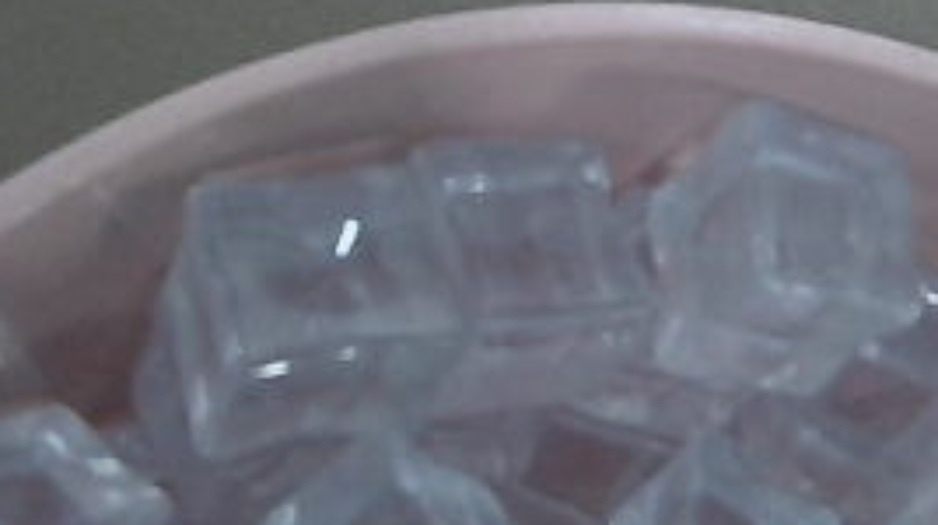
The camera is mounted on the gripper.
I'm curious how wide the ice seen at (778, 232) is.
2.6 centimeters.
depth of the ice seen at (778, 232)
16.6 centimeters.
